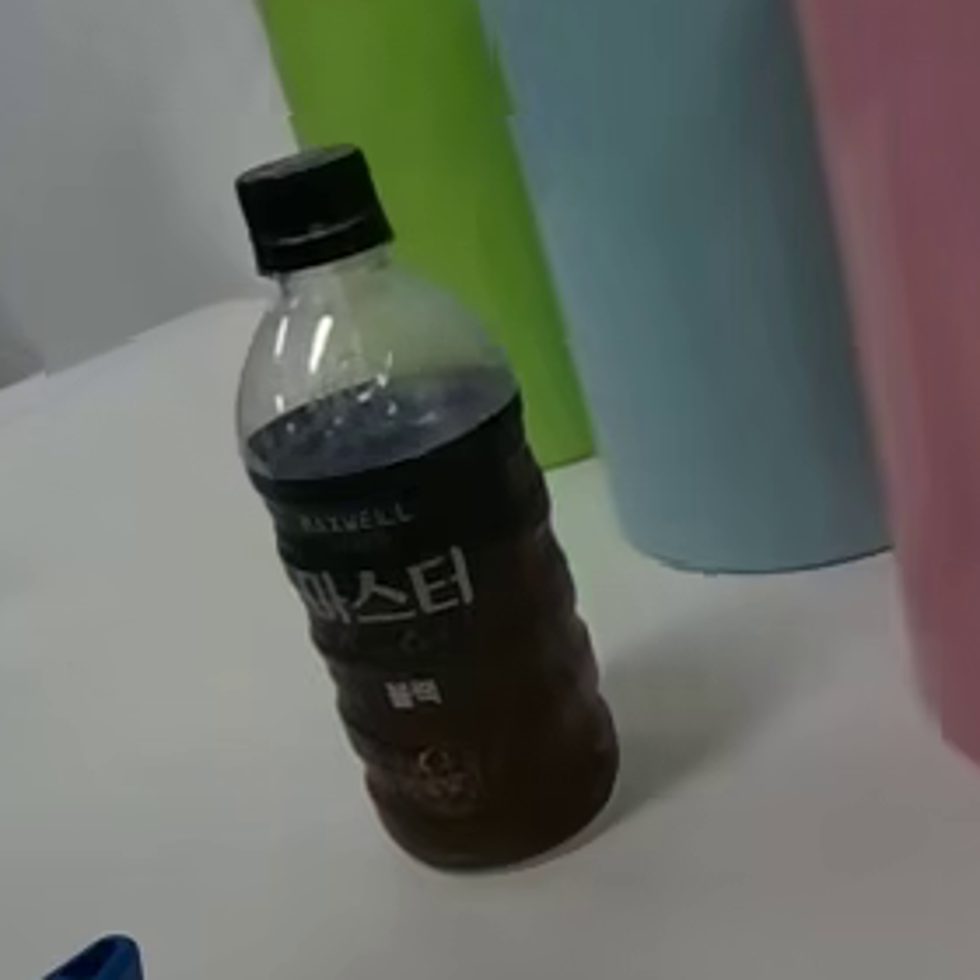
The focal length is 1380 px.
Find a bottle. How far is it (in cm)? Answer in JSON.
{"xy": [397, 467], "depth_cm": 31.0}
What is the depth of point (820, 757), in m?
0.383
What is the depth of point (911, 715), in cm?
39.1
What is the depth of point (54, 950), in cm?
37.8
